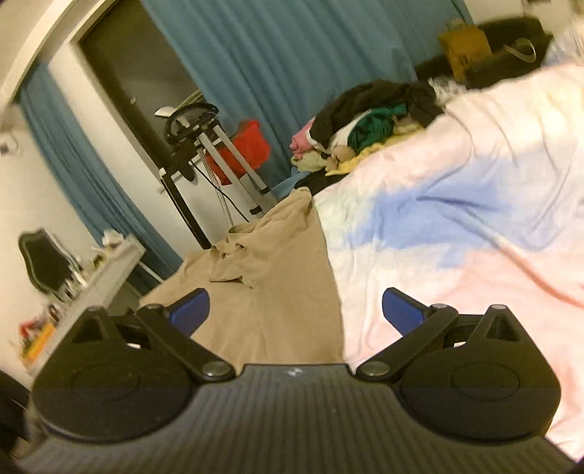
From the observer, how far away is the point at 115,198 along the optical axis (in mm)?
1586

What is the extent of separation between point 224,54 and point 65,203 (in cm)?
163.2

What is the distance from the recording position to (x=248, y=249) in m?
0.509

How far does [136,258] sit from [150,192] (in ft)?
1.537

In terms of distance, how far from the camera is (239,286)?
47.3 cm

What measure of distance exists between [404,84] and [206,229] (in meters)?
1.503

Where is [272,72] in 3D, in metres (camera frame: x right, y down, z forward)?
(-0.132, -0.852, 1.310)

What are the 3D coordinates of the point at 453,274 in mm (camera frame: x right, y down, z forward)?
(171, 51, 258)

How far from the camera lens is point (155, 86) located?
1.472 metres

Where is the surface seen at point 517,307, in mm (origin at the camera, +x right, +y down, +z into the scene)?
(200, 73, 178)

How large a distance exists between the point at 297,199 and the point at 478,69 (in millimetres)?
862

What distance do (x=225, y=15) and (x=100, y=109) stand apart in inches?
42.43

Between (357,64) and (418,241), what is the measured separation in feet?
4.396

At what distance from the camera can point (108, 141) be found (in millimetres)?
1504

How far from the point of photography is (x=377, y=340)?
25.5cm

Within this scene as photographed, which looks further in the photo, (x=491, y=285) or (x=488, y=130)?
(x=488, y=130)

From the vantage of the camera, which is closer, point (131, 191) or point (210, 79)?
point (210, 79)

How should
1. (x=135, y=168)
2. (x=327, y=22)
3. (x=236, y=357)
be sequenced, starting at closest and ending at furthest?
(x=236, y=357), (x=327, y=22), (x=135, y=168)

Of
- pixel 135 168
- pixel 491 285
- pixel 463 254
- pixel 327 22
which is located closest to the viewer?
pixel 491 285

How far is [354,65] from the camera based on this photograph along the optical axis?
4.219 ft

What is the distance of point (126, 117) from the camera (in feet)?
5.045

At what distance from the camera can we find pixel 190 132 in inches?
36.92

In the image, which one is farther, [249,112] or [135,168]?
[135,168]
